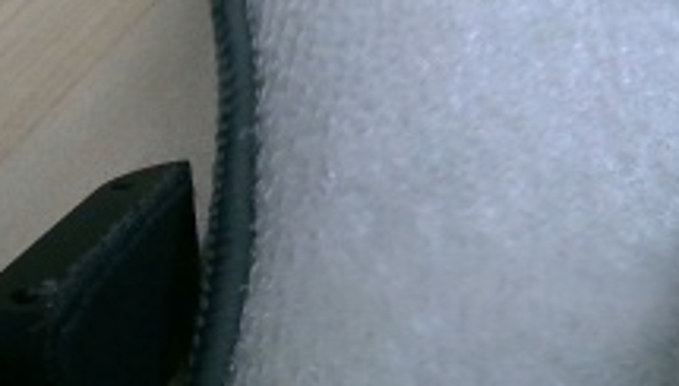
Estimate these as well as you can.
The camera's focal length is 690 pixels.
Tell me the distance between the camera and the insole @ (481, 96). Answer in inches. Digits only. 3.8
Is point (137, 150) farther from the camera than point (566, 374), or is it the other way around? point (137, 150)
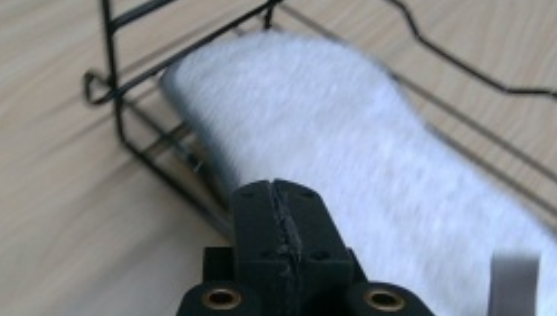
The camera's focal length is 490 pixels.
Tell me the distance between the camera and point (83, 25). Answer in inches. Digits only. 10.5
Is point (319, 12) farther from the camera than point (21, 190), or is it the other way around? point (319, 12)
